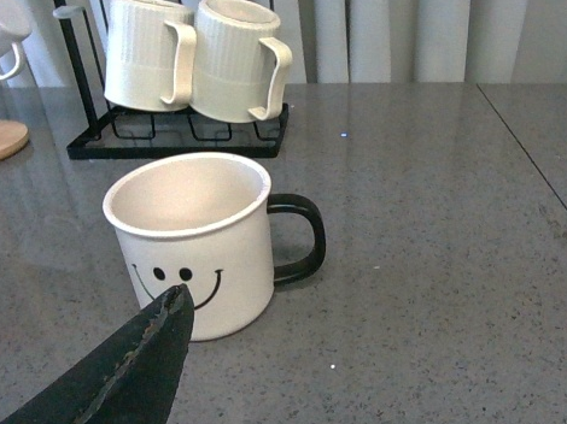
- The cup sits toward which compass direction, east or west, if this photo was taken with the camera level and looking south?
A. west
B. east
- B
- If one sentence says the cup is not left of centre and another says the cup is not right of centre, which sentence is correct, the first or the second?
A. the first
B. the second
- B
